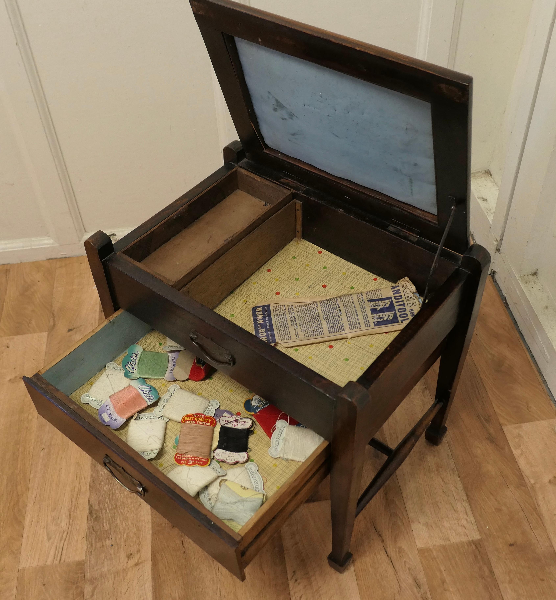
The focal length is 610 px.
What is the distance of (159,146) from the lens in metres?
1.91

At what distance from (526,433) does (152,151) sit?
1359mm

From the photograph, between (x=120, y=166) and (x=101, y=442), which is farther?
(x=120, y=166)

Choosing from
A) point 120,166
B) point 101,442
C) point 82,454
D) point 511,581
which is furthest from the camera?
point 120,166

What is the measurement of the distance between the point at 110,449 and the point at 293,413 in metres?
0.32

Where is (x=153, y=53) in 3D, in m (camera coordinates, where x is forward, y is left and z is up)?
(1.70, 0.35, 0.68)

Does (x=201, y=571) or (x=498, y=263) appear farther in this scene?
(x=498, y=263)

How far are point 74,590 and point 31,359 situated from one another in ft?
2.39

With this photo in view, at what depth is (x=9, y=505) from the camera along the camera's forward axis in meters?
1.53

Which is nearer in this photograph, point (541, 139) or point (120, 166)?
point (541, 139)

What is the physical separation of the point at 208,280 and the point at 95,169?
92cm

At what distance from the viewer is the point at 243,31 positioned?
1008mm

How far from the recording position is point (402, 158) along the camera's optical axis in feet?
3.42

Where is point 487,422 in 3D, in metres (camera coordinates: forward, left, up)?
(1.65, -0.56, -0.33)

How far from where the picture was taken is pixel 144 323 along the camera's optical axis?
1323mm

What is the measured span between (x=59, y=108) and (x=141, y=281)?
91 centimetres

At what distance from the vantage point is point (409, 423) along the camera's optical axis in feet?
5.44

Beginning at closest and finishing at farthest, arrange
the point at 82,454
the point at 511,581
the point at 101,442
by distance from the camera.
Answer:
the point at 101,442 < the point at 511,581 < the point at 82,454

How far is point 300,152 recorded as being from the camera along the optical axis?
125cm

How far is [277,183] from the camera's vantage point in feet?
4.38

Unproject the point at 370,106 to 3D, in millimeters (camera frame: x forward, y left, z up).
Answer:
(978, -147, 308)

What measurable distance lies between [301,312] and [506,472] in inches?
28.8

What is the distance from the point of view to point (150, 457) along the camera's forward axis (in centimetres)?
114
